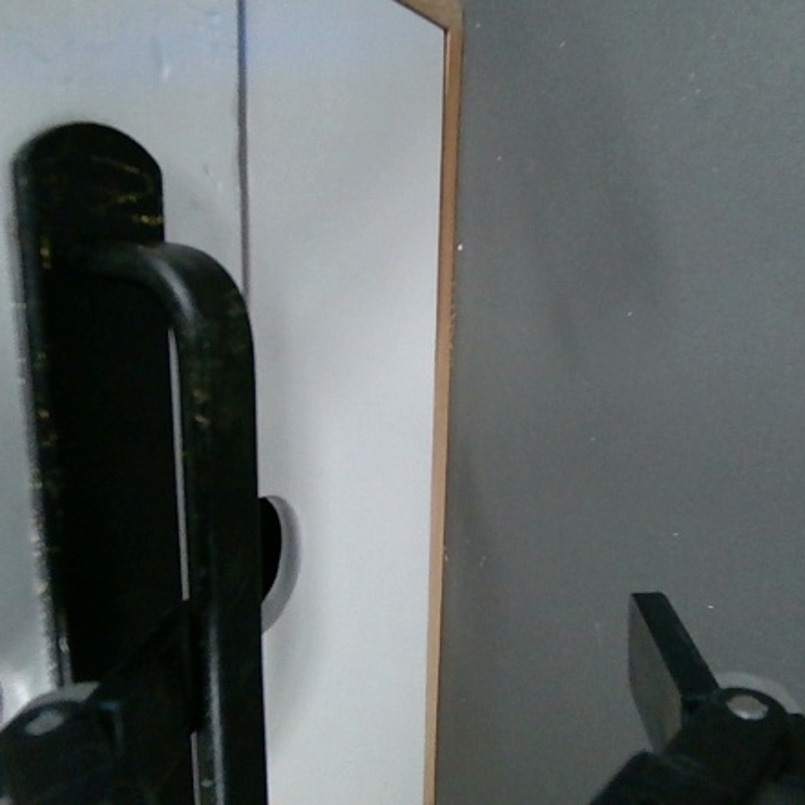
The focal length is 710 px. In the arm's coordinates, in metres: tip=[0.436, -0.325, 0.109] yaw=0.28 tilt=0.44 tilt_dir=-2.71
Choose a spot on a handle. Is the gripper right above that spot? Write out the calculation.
Handle: pixel (219, 477)
Spot straight below the gripper: (579, 490)
Gap right in the image ~ -0.017 m
Gap up in the image ~ 0.051 m
Image right, in the arm's axes = (cos(yaw), sin(yaw)) = (cos(0.28), sin(0.28)) = (0.961, 0.276)
Image up, in the arm's axes = (-sin(yaw), cos(yaw)) = (-0.276, 0.961)
Move = gap right * image right + gap up * image up = -0.017 * (0.961, 0.276) + 0.051 * (-0.276, 0.961) = (-0.030, 0.044) m
Target = tip + move = (0.436, -0.325) + (-0.030, 0.044) = (0.406, -0.281) m
Length of the move = sqrt((-0.030)**2 + 0.044**2) = 0.053 m
Lined up (within 0.02 m)? 0.053 >= 0.02, so no
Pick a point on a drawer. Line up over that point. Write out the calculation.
Drawer: pixel (338, 349)
Spot straight below the gripper: (579, 490)
Gap right in the image ~ -0.049 m
Gap up in the image ~ 0.063 m
Image right, in the arm's axes = (cos(yaw), sin(yaw)) = (cos(0.28), sin(0.28)) = (0.961, 0.276)
Image up, in the arm's axes = (-sin(yaw), cos(yaw)) = (-0.276, 0.961)
Move = gap right * image right + gap up * image up = -0.049 * (0.961, 0.276) + 0.063 * (-0.276, 0.961) = (-0.064, 0.047) m
Target = tip + move = (0.436, -0.325) + (-0.064, 0.047) = (0.372, -0.278) m
Length of the move = sqrt((-0.064)**2 + 0.047**2) = 0.079 m
Lined up before the move (within 0.02 m)? 0.079 >= 0.02, so no
